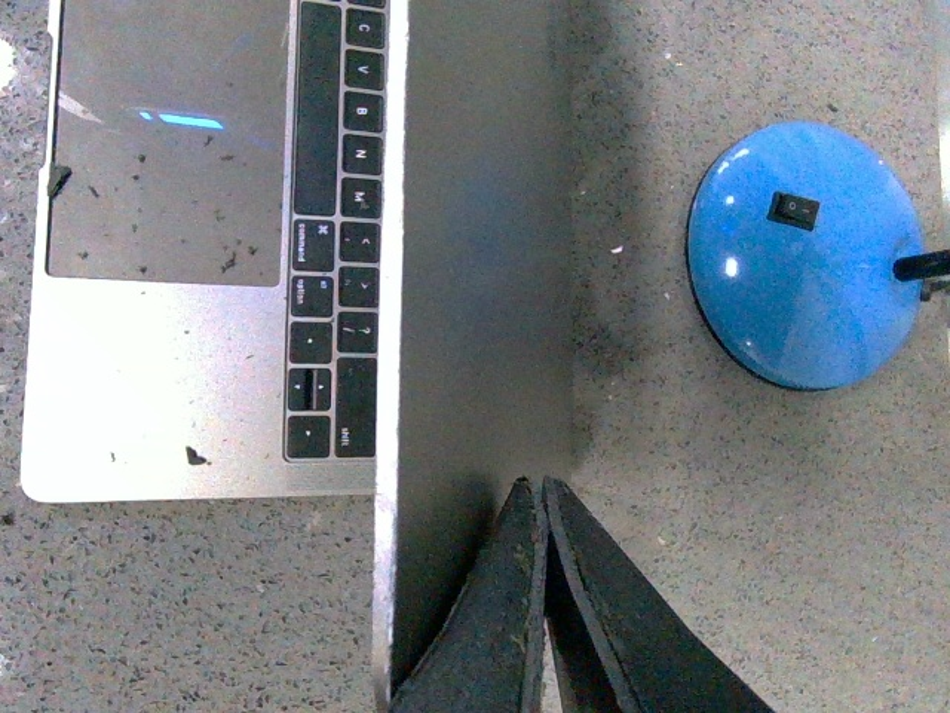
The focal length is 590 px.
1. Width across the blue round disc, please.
Around 10.6 centimetres, I'd say.
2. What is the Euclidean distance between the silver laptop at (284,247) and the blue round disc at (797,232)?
My estimate is 23.7 centimetres.
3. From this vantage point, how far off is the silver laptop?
That's 24.1 centimetres.
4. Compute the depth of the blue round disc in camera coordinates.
The camera is 28.2 centimetres from the blue round disc.
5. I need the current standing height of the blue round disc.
It's 3.0 centimetres tall.
